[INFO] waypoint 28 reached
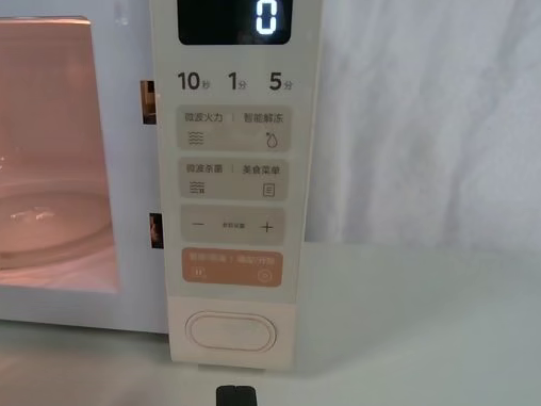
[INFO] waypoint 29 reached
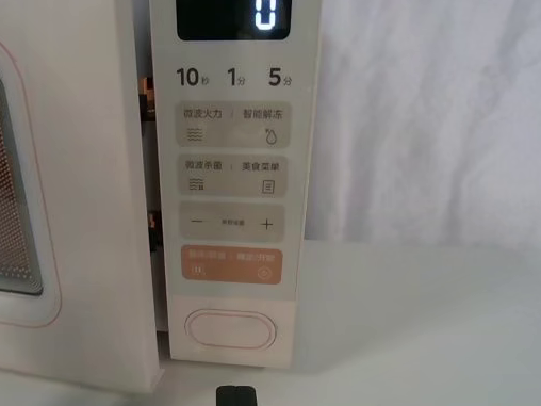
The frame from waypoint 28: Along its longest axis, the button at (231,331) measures 5.7 cm.
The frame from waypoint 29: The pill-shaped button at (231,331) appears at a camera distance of 26.4 cm.
